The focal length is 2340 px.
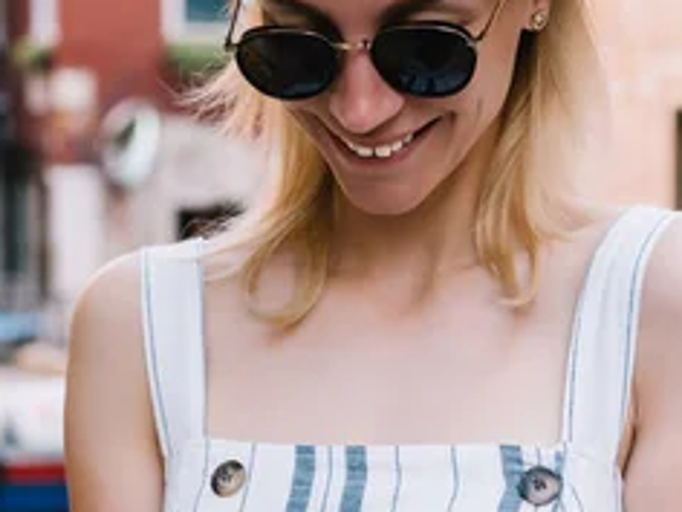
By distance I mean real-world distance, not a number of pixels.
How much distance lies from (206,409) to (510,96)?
197mm

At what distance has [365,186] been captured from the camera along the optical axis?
99 centimetres

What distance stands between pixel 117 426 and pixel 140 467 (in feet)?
0.07

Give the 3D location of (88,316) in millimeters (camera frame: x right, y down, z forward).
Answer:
(-114, 27, 1053)

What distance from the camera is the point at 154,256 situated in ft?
3.50

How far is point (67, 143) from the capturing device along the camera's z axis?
1353cm

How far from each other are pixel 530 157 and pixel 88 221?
1260 cm

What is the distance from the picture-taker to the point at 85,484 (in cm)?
102

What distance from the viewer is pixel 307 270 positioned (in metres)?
1.05

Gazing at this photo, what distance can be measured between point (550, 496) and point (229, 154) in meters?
12.5

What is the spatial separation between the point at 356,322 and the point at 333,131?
0.28 feet

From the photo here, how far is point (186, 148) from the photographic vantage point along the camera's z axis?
13.5 meters

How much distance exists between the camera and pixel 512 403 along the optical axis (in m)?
0.98

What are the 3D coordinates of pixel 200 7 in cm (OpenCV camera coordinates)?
(-82, -145, 1364)

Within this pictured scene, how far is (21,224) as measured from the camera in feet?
48.5

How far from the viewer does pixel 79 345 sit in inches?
41.4

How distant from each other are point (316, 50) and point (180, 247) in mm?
145

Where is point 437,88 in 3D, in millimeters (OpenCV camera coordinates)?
(39, -68, 959)
